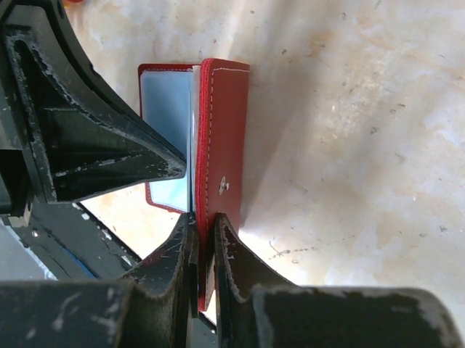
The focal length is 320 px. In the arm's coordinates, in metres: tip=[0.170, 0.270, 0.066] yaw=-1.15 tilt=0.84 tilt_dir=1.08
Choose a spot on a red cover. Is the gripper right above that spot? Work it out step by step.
Red cover: at (227, 127)
Going straight down, the gripper lands at: (258, 192)
Error right in the picture ~ 0.004 m
Error up in the picture ~ 0.043 m
Picture right, in the arm's axes = (cos(yaw), sin(yaw)) = (cos(-1.15), sin(-1.15)) = (0.408, -0.913)
Picture up, in the arm's axes = (-sin(yaw), cos(yaw)) = (0.913, 0.408)
Move = error right * picture right + error up * picture up = 0.004 * (0.408, -0.913) + 0.043 * (0.913, 0.408) = (0.041, 0.014) m
New position = tip + move = (0.170, 0.270) + (0.041, 0.014) = (0.211, 0.284) m
Length of the move = sqrt(0.041**2 + 0.014**2) = 0.043 m
Lined up (within 0.02 m)? 0.043 >= 0.02, so no
